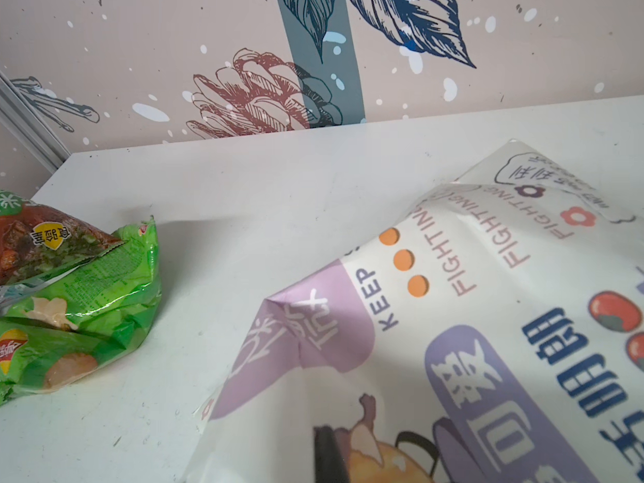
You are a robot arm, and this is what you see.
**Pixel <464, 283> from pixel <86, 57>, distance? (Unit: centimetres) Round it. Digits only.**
65

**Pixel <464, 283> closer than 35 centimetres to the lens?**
Yes.

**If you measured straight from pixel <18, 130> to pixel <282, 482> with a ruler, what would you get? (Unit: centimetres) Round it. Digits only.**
84

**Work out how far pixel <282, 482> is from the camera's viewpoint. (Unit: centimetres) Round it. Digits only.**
7

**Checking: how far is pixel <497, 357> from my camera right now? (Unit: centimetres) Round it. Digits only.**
14

